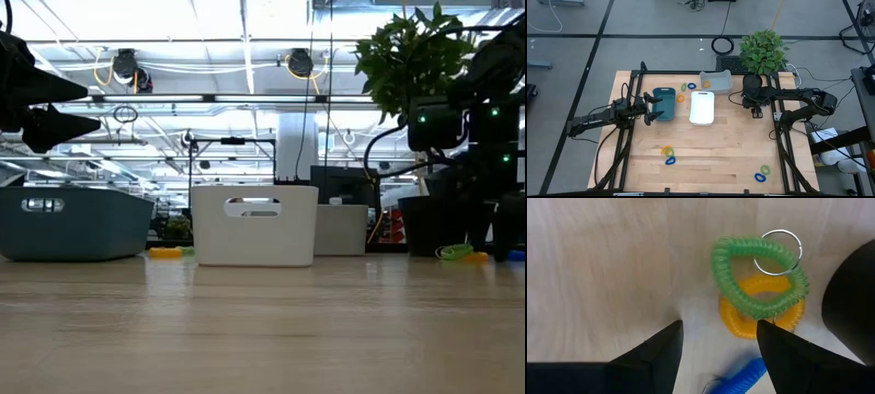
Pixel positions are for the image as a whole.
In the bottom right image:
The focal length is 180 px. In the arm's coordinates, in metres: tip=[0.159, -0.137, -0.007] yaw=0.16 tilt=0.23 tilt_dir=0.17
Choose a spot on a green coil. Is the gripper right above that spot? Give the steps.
Green coil: pixel (758, 274)
Going straight down, the gripper lands at: (718, 326)
Offset right in the picture ~ 0.024 m
Offset up in the picture ~ 0.032 m
Picture right, in the arm's axes = (cos(yaw), sin(yaw)) = (cos(0.16), sin(0.16)) = (0.987, 0.159)
Picture up, in the arm's axes = (-sin(yaw), cos(yaw)) = (-0.159, 0.987)
Move = offset right * picture right + offset up * picture up = 0.024 * (0.987, 0.159) + 0.032 * (-0.159, 0.987) = (0.019, 0.035) m
New position = tip + move = (0.159, -0.137) + (0.019, 0.035) = (0.178, -0.102) m
Length of the move = sqrt(0.019**2 + 0.035**2) = 0.040 m
Lined up (within 0.02 m)? 0.040 >= 0.02, so no
